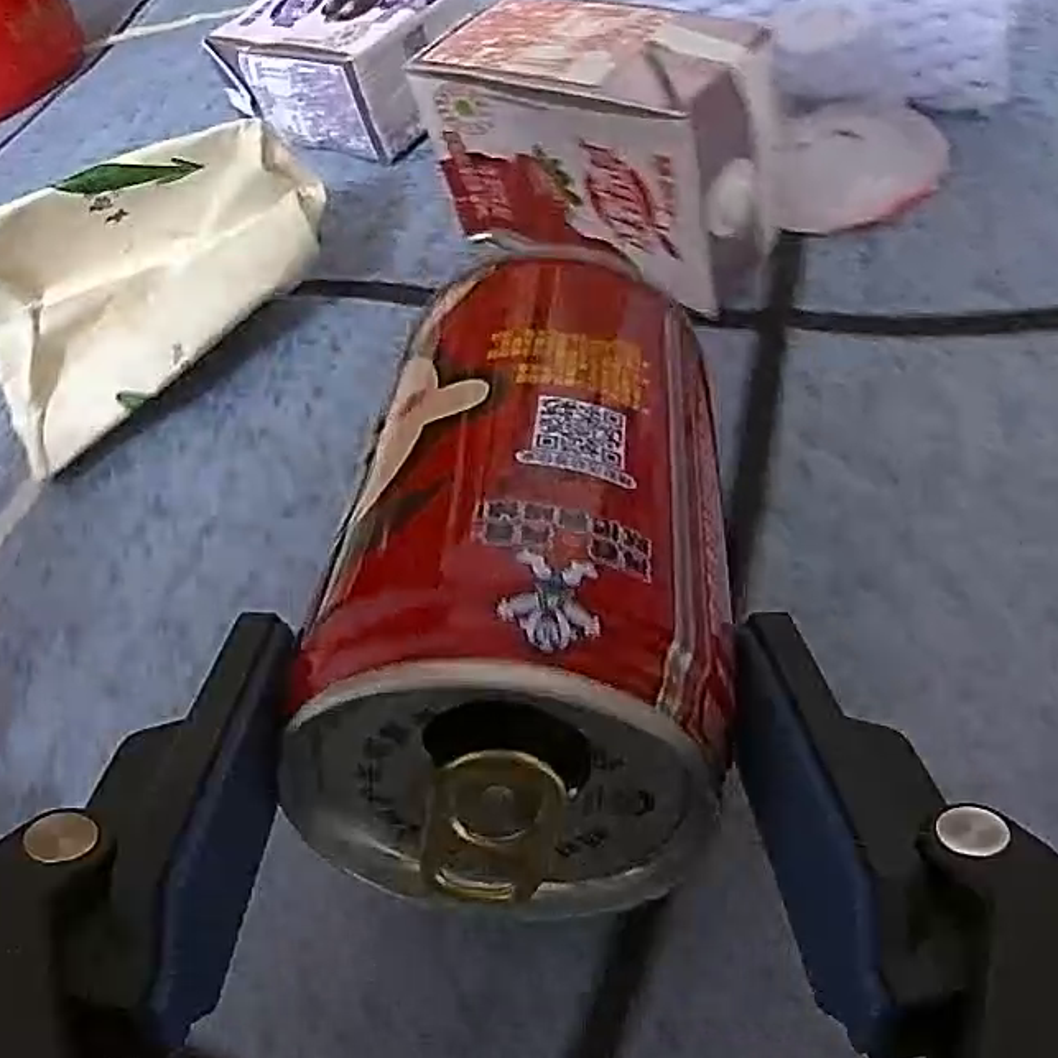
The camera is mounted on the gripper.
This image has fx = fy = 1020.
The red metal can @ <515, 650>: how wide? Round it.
~4 cm
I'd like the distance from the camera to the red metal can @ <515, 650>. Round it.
~9 cm
